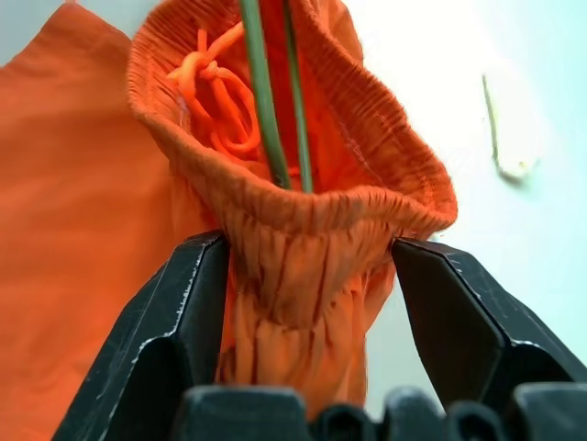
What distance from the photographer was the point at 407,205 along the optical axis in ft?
0.31

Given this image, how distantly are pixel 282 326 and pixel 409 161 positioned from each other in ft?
0.23

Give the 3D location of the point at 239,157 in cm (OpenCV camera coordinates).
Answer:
(-1.6, -2.0, 12.0)

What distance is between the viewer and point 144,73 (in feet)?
0.35

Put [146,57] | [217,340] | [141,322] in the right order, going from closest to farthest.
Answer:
1. [141,322]
2. [217,340]
3. [146,57]

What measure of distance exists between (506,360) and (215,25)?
127 mm

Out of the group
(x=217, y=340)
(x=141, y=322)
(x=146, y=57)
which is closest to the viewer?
(x=141, y=322)

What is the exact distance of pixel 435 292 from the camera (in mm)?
78

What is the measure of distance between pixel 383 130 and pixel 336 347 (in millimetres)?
72

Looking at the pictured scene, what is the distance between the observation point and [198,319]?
2.62 inches

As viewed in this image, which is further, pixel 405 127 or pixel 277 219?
pixel 405 127

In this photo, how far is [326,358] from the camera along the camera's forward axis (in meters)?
0.10

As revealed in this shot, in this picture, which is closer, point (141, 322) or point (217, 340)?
point (141, 322)

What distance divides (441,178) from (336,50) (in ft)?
0.18

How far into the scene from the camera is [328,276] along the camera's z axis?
89 millimetres

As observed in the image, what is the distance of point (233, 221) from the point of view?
0.09 metres

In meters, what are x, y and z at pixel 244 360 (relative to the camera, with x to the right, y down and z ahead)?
(-0.011, 0.035, 0.090)

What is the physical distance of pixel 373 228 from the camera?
0.304 ft

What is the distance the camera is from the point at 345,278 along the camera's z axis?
9.6 cm

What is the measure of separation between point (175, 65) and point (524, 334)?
11.7 cm

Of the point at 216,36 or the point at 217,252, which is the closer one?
the point at 217,252

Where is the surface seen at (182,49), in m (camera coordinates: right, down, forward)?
(-0.035, -0.056, 0.119)

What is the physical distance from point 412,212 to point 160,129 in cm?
6.8
